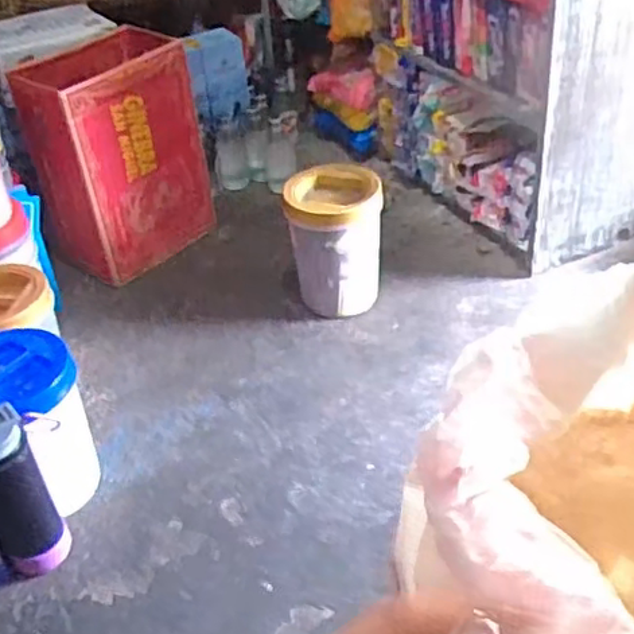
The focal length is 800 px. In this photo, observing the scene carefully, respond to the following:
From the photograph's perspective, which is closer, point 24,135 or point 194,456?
point 194,456

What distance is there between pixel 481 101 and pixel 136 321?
2.523ft

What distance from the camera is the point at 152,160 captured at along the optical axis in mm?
1527

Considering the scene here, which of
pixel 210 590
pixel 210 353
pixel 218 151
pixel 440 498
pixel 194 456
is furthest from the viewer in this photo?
pixel 218 151

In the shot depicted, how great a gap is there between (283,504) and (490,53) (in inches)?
33.76

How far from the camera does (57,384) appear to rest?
1.05m

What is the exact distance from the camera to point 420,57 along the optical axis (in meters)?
1.61

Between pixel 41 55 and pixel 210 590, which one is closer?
pixel 210 590

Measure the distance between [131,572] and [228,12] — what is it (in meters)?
1.32

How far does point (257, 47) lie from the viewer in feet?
6.33

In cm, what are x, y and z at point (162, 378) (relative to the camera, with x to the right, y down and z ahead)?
(-27.0, 10.8, 138.0)

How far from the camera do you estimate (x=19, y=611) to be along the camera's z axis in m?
1.03

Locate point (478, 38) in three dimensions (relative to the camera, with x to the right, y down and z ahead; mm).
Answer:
(288, -498, 1434)

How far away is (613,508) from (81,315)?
1.11 meters

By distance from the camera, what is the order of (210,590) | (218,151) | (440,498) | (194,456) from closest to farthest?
1. (440,498)
2. (210,590)
3. (194,456)
4. (218,151)

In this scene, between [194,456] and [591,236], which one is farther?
[591,236]

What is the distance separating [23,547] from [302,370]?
0.53m

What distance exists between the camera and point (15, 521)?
100.8 centimetres

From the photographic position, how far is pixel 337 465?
1.21m

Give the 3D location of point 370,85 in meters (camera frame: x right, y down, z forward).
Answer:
(0.123, -0.531, 1.833)

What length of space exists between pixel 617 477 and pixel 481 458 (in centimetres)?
23.2

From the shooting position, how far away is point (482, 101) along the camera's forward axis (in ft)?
4.96

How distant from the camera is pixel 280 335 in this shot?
1.46 metres
